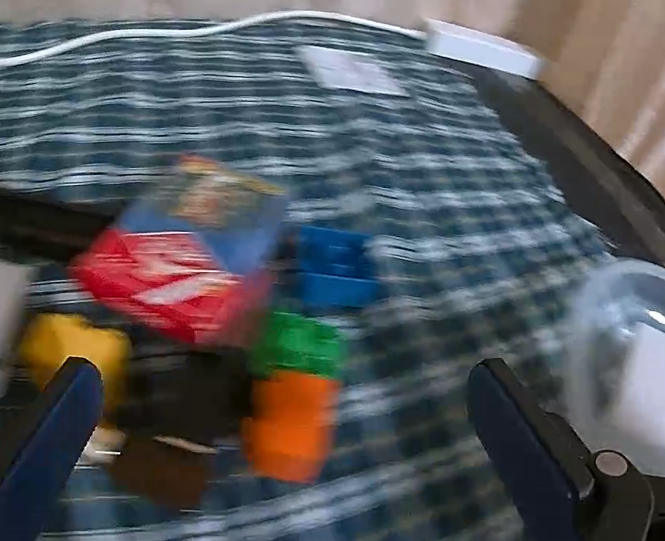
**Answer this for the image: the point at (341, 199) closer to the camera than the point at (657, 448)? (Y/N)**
N.

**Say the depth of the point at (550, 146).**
About 41.0 cm.

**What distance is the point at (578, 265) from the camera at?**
About 29.8 cm.

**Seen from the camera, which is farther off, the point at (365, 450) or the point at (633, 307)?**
The point at (633, 307).

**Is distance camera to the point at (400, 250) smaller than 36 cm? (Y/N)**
Y.

